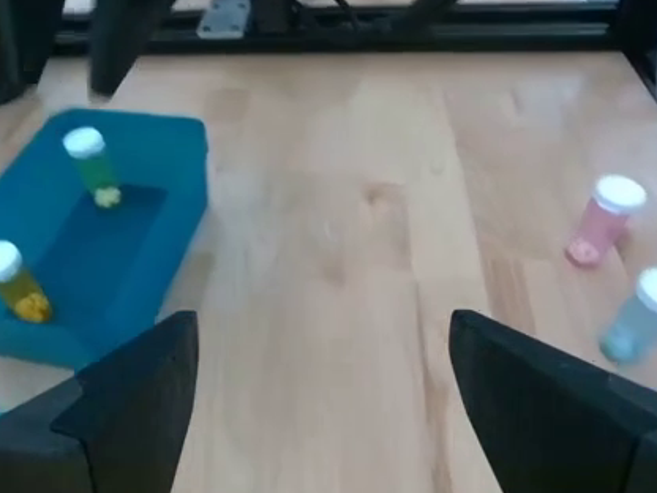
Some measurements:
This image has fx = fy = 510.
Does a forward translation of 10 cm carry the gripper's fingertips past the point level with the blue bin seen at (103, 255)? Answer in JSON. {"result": false}
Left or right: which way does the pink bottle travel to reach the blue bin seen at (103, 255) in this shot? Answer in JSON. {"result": "left"}
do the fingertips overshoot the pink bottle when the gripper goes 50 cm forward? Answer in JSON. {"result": true}
